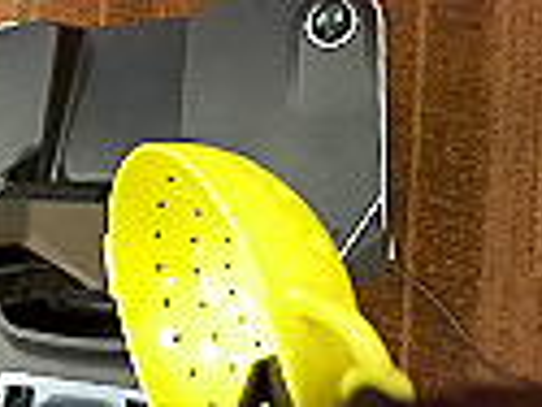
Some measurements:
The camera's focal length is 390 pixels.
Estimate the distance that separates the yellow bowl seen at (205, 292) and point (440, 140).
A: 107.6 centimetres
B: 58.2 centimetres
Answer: B
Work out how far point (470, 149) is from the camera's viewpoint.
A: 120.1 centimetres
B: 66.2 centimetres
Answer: B
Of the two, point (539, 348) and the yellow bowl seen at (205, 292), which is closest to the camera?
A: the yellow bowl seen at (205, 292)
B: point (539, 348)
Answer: A
